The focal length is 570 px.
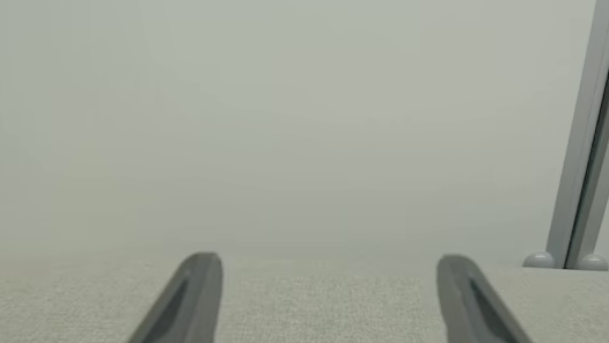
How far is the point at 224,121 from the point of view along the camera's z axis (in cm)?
73.7

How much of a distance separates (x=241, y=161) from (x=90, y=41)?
0.750 ft

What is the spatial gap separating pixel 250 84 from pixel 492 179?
1.073ft

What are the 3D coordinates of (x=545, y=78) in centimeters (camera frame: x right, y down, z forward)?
(28.7, -11.1, 67.1)

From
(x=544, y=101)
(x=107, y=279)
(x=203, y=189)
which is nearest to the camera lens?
(x=107, y=279)

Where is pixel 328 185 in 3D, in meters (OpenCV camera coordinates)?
(0.032, 0.019, 0.750)

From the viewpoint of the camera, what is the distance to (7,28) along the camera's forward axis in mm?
730

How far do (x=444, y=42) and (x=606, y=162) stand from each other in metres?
0.259

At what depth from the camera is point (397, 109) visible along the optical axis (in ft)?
2.312

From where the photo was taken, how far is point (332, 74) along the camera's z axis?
2.299ft

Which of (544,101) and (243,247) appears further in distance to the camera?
(243,247)

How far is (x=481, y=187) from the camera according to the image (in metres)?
0.725

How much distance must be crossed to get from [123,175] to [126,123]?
2.85 inches

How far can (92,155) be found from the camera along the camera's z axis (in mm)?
774

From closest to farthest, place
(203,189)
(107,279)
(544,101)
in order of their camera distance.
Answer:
(107,279) → (544,101) → (203,189)

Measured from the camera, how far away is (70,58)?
73.4 centimetres

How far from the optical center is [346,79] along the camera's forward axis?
0.701 m

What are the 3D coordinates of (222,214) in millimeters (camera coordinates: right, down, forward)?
(-110, 60, 783)

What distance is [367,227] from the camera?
30.05 inches

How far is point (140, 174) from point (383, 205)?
0.325 meters

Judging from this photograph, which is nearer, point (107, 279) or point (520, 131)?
point (107, 279)

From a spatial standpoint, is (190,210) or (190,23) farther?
(190,210)

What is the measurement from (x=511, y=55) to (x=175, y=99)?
410 millimetres
